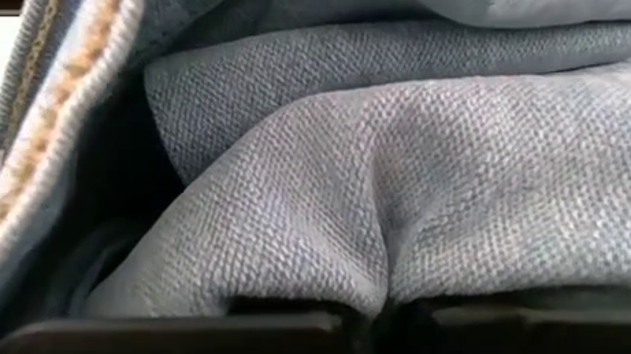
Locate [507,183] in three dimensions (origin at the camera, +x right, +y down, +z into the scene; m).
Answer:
(0.026, 0.001, 0.060)

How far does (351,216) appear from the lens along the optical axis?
6.1 cm

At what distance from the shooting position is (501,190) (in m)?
0.060

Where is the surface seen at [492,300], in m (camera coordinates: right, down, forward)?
(0.023, 0.016, 0.059)

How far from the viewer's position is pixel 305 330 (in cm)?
3.6

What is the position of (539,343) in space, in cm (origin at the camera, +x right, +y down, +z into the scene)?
(1.8, 1.4, 3.7)

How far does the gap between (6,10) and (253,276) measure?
483mm

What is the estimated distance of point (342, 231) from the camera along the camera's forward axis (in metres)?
0.061

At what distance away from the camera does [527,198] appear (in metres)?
0.060

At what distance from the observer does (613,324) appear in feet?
0.120

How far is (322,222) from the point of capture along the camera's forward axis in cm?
6.1

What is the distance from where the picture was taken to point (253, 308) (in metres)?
0.059

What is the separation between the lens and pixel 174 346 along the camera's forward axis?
0.034 m
